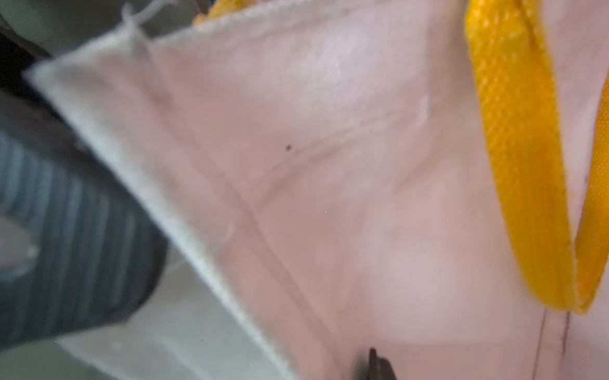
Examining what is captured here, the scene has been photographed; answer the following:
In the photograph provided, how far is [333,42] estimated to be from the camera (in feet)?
0.207

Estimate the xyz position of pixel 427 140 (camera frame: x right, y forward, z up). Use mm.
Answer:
(31, 83, 12)

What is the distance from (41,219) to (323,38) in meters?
0.052

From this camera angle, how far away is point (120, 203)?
60mm

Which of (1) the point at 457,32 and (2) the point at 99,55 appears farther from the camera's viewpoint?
(1) the point at 457,32

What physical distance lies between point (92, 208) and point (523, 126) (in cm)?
9.1

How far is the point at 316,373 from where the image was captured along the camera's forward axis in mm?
72

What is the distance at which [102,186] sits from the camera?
6.0cm

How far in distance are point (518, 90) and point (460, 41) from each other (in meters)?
0.018

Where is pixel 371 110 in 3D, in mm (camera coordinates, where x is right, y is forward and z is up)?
(14, 71, 16)

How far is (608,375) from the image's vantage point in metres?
0.199

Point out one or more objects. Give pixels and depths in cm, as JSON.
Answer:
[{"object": "yellow-handled canvas bag", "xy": [362, 166], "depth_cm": 7.6}]

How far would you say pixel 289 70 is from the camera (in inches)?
2.41

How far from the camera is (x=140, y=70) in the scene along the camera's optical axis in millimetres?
53

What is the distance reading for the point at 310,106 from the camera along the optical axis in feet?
0.215

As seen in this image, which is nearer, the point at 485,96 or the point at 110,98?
the point at 110,98
